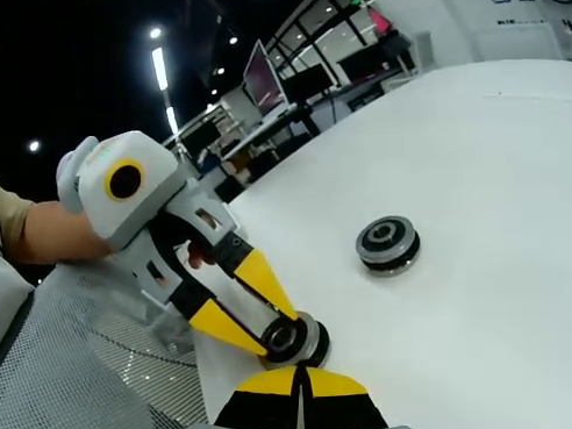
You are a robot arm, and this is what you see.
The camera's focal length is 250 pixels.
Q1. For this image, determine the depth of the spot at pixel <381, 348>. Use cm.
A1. 10.7cm

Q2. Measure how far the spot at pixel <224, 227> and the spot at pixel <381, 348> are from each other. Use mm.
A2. 120mm

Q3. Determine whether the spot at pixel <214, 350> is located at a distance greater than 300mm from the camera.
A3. nope

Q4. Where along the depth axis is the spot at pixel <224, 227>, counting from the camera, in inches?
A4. 6.2in

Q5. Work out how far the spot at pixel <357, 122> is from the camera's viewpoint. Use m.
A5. 0.569m

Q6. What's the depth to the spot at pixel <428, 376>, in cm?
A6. 7.9cm

